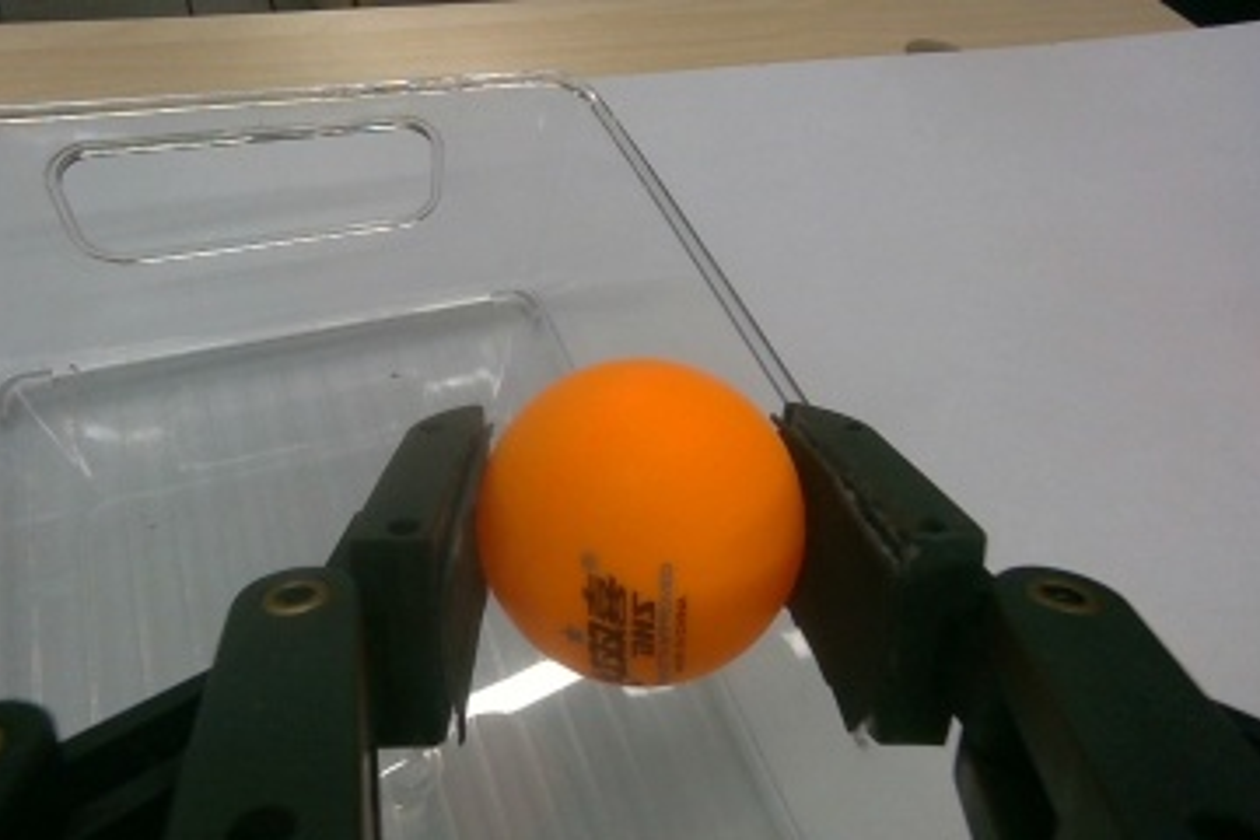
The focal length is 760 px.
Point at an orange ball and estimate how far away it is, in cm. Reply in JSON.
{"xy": [638, 498], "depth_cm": 7.1}
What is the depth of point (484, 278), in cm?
24.9
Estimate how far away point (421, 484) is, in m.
0.082
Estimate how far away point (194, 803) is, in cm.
4.8
